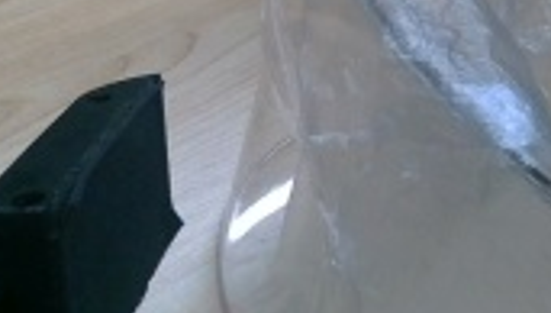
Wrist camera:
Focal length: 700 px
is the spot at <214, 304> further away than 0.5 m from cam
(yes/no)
no
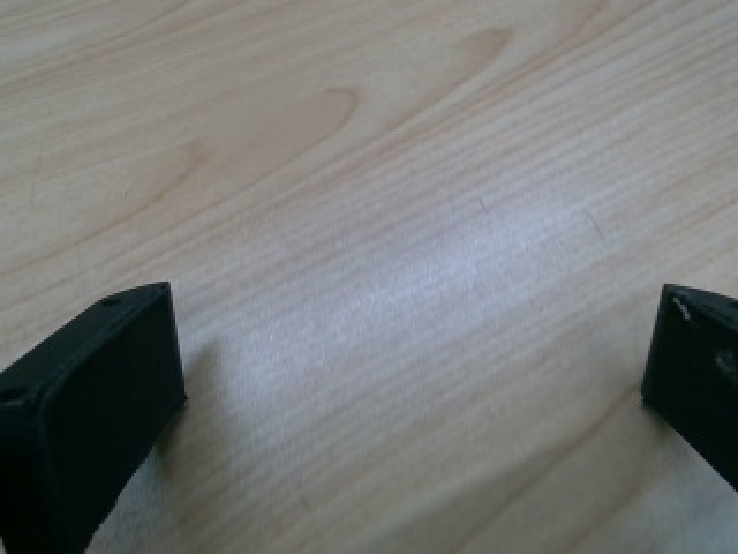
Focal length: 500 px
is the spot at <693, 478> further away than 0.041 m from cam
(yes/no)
yes
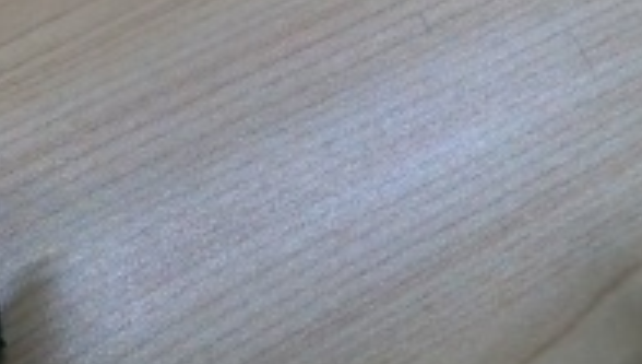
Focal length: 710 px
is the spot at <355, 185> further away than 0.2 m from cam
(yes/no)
no
